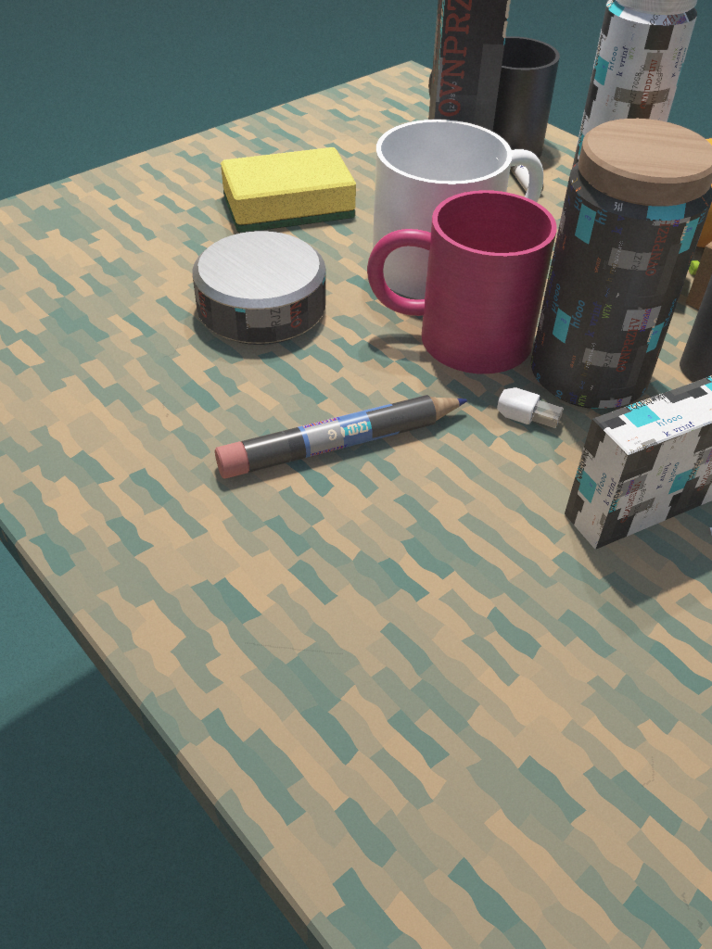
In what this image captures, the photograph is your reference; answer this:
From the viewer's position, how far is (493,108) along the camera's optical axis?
604 millimetres

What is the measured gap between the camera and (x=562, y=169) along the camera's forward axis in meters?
0.729

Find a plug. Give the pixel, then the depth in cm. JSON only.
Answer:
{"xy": [527, 408], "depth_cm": 50.5}

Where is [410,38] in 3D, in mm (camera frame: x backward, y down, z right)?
(-2548, -1259, 157)

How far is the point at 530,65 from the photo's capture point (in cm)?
72.8

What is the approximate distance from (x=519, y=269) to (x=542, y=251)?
17mm

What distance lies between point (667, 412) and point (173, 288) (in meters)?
0.342

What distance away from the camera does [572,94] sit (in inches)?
90.78

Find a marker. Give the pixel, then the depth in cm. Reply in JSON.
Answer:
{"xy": [331, 435], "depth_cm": 48.4}

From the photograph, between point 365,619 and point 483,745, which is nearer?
point 483,745

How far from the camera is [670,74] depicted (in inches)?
24.71

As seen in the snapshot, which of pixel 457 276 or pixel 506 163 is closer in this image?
pixel 457 276

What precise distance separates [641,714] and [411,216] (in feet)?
1.085

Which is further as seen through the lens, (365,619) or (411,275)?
(411,275)

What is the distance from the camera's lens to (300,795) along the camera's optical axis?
36.0 centimetres

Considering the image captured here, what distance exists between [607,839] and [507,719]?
0.061 m

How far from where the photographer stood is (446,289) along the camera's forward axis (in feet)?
1.690

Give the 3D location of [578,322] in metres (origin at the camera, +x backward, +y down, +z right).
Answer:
(-0.483, -0.083, 0.122)

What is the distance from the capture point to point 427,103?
810 millimetres
